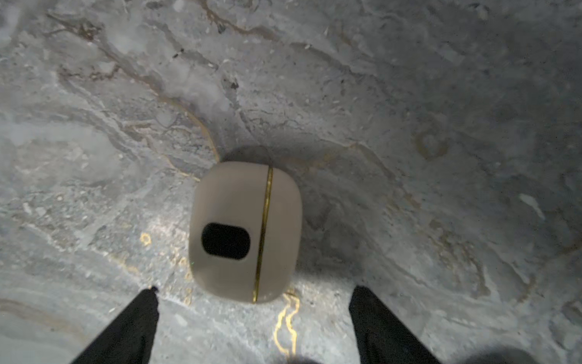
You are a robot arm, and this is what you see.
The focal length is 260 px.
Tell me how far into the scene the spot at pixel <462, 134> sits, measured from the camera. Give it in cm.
Somewhere near 12.2 cm.
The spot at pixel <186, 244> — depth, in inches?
It's 4.7 in away.
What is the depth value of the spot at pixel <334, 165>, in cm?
That's 11.9 cm.
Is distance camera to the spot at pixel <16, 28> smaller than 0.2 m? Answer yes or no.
Yes
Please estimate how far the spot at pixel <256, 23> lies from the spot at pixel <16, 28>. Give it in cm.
Around 11.1 cm, point to point.
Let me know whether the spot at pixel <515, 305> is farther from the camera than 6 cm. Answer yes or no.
Yes
